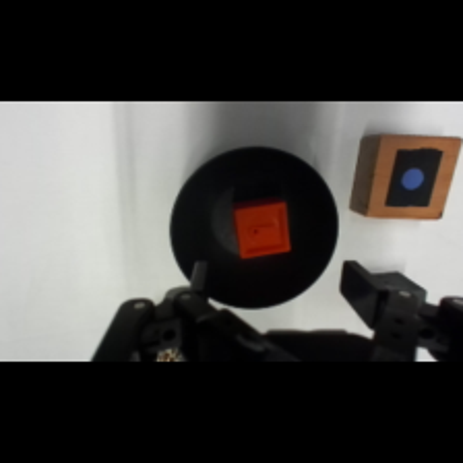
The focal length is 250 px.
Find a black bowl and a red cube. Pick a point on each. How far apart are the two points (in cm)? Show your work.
Black bowl: pixel (197, 197), depth ≈ 28.0 cm
Red cube: pixel (263, 230), depth ≈ 27.3 cm
Difference in the image plane ≈ 8.2 cm
Depth difference = 28.0 − 27.3 = 0.7 cm
Straight-line distance = √(difference in the image plane² + depth difference²) = √(8.2² + 0.7²) = 8.2 cm
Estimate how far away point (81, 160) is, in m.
0.296
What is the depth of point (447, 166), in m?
0.268
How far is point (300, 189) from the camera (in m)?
0.280
